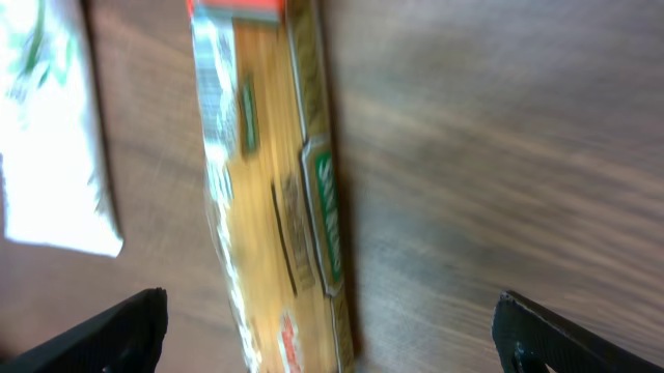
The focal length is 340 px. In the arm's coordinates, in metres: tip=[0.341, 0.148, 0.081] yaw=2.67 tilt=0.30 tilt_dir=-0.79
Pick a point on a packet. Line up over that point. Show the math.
Packet: pixel (273, 216)
Going straight down, the gripper lands at: (377, 198)
Gap right in the picture ≈ -0.037 m
Gap up in the picture ≈ 0.005 m, ignoring height (the point only appears below the landing spot because of the viewpoint)
Picture right, in the arm's axes = (cos(yaw), sin(yaw)) = (cos(2.67), sin(2.67)) = (-0.891, 0.454)
Picture up, in the arm's axes = (-sin(yaw), cos(yaw)) = (-0.454, -0.891)
Move = gap right × picture right + gap up × picture up = -0.037 × (-0.891, 0.454) + 0.005 × (-0.454, -0.891) = (0.031, -0.021) m
New position = tip + move = (0.341, 0.148) + (0.031, -0.021) = (0.372, 0.127) m
Length of the move = √(0.031² + (-0.021)²) = 0.037 m
Already lined up (within 0.02 m)? 0.037 ≥ 0.02, so no
